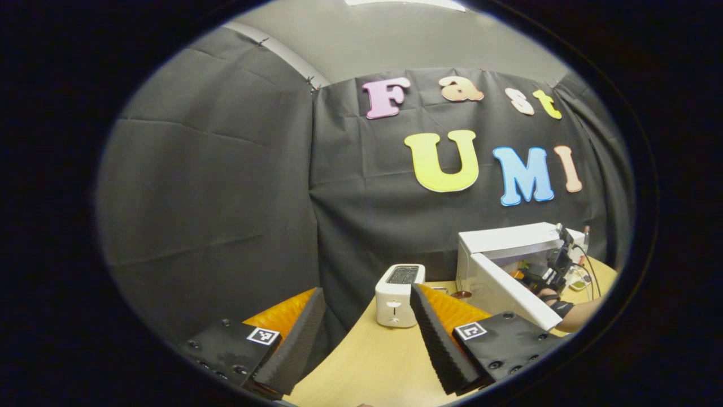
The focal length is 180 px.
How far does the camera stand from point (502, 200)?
664 millimetres

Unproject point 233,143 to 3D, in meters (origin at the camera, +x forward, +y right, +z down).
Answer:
(0.501, -0.473, -0.265)

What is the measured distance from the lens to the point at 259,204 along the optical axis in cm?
59.4

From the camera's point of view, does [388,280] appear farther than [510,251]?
Yes

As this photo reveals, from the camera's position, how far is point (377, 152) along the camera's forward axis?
85.4 cm

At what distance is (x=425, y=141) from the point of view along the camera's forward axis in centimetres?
79.5

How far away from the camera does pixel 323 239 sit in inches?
34.47

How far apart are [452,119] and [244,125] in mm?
987

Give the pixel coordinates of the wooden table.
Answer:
(367,362)

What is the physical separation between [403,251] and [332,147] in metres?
0.696

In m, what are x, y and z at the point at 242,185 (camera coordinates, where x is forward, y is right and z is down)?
(0.535, -0.424, -0.085)

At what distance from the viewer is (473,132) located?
72.1 cm

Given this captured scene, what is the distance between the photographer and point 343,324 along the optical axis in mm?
915

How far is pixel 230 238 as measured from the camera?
464mm

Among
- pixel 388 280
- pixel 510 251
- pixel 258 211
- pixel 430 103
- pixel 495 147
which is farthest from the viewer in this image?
pixel 430 103

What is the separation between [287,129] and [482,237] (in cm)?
100.7

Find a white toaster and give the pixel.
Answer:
(398, 295)

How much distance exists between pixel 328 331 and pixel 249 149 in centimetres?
114.8

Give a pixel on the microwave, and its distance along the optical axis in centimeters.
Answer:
(508, 240), 42.3 centimeters

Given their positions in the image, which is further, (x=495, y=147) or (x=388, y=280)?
(x=495, y=147)
